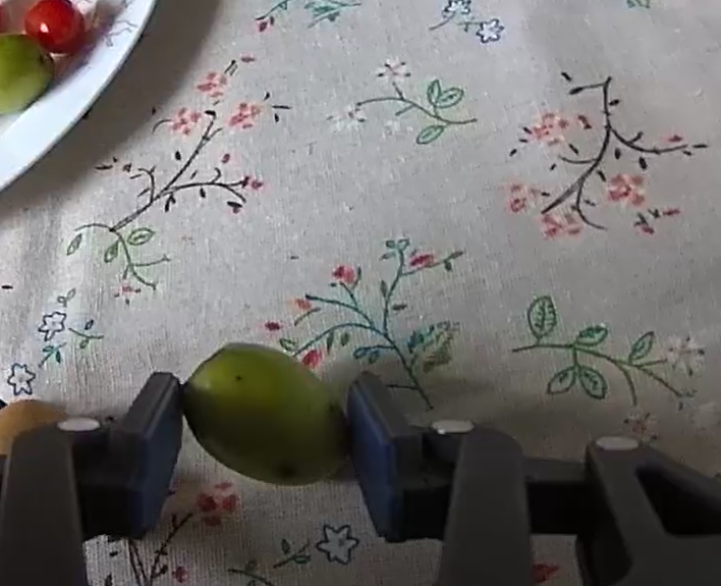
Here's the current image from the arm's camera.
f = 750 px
Query: what is distance of the point at 227,322 to the camera
A: 10 centimeters
B: 5 centimeters
C: 3 centimeters
D: 20 centimeters
Result: D
Query: Where along the depth axis is the point at 121,252, counting from the camera?
A: 40 centimeters
B: 22 centimeters
Result: B
Query: Ranking the point at 703,253 and the point at 267,250 by distance from the camera, which comes out farther?
A: the point at 703,253
B: the point at 267,250
Result: B
Query: Tell me if the point at 627,488 is beyond 20 centimeters from the camera.
A: Yes
B: No
Result: B
Query: please estimate depth for the point at 625,538
A: 15 centimeters
B: 2 centimeters
C: 3 centimeters
D: 7 centimeters
Result: D
Query: Tell me if the point at 9,507 is beyond 20 centimeters from the camera.
A: No
B: Yes
Result: A
